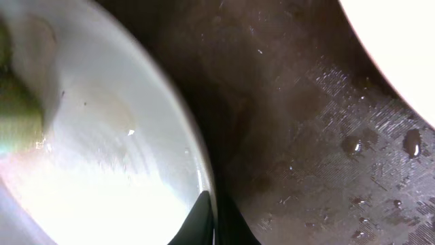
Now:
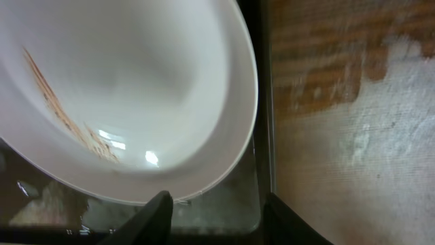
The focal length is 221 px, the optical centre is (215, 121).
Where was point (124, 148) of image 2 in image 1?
out of view
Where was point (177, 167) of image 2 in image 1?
out of view
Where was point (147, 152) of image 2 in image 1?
out of view
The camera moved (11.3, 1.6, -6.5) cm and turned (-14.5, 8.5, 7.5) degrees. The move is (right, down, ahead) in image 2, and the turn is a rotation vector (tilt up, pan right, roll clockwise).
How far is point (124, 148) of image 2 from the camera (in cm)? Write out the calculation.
Match in image 1: out of view, so can't triangulate
Depth: about 16.6 cm
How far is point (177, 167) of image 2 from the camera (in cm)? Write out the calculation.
Match in image 1: out of view, so can't triangulate
Depth: about 16.6 cm
